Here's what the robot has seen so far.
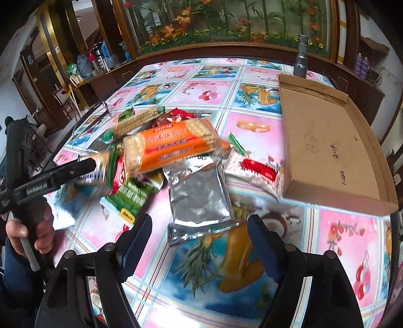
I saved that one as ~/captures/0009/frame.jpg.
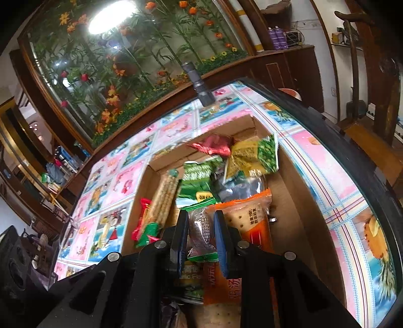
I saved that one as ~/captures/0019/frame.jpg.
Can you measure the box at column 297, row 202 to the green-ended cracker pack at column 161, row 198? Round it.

15 centimeters

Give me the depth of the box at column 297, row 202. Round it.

13 centimeters

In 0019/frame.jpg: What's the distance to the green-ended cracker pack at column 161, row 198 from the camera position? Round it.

18 centimeters

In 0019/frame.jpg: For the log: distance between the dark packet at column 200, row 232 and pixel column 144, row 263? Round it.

6 centimeters

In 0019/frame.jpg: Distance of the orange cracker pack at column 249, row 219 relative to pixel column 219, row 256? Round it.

5 centimeters

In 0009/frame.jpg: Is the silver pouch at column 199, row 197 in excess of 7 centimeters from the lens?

yes

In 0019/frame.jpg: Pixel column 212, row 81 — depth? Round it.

109 centimeters

